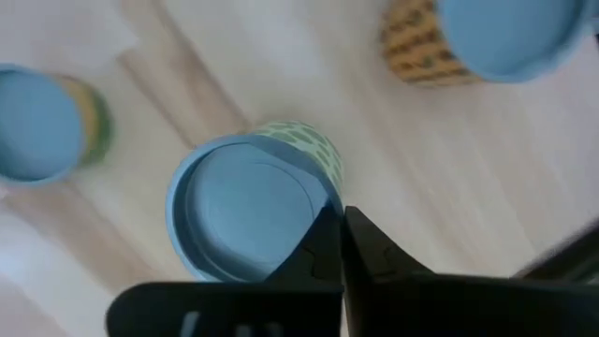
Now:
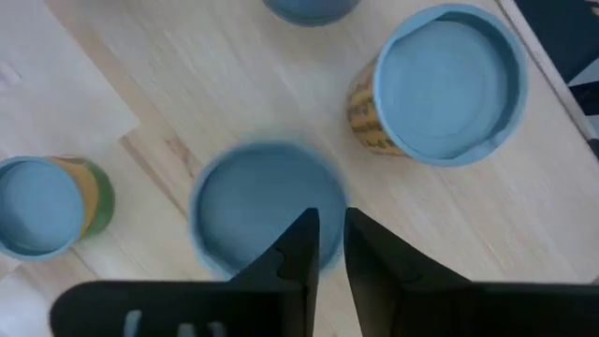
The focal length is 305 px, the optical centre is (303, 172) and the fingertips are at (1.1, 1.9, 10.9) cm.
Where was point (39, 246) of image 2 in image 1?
[29, 171]
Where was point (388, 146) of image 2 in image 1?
[439, 62]
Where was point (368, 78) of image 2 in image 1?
out of view
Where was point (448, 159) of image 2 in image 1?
[508, 74]
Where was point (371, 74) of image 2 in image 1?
out of view
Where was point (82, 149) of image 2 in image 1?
[75, 67]
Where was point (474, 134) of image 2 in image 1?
[533, 51]
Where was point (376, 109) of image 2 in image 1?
[439, 12]
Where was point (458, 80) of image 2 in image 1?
out of view
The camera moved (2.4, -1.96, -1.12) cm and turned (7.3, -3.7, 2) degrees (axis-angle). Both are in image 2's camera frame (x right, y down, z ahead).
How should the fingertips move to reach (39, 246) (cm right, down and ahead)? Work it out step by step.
In image 1: (29, 171)
Lens distortion: small
With the camera's turn undone = (29, 171) rotated by (-7.3, 3.7, -2) degrees = (61, 218)
Shift in y = 218 - 246 = -28 px
Pixels from centre = 218 - 172 = 46 px
Depth = (focal length × move down - pixels from centre × move ahead) / shift = (305 × (-1.96) - 46 × (-1.12)) / (-28) = (-597.8 - (-51.52)) / (-28) = -546.28 / (-28) = 19.5 cm
Right of the camera ≈ -17.2 cm
Down from the camera ≈ 4.8 cm
From the fingertips = (right, down, depth) - fingertips = (-17.2, 4.8, 19.5) - (1.1, 1.9, 10.9) = (-18.3, 2.9, 8.6) cm
Would the fingertips close on that exact spot? no
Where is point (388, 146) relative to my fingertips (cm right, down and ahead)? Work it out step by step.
In image 1: (439, 62)
Lens distortion: small
With the camera's turn undone = (439, 62) rotated by (-7.3, 3.7, -2) degrees = (454, 97)
Shift in x = 454 - 388 = 66 px
Pixels from centre = 454 - 303 = 151 px
Depth = (focal length × move right - pixels from centre × move ahead) / shift = (305 × 2.4 - 151 × (-1.12)) / 66 = (732 - (-169.12)) / 66 = 901.12 / 66 = 13.7 cm
Right of the camera = (x - centre x) × depth / focal length = (388 - 303) × 13.7 / 305 = 3.8 cm
Down from the camera = (y - centre y) × depth / focal length = (146 - 172) × 13.7 / 305 = -1.2 cm
From the fingertips = (right, down, depth) - fingertips = (3.8, -1.2, 13.7) - (1.1, 1.9, 10.9) = (2.7, -3.1, 2.8) cm
Would the fingertips close on that exact spot? no
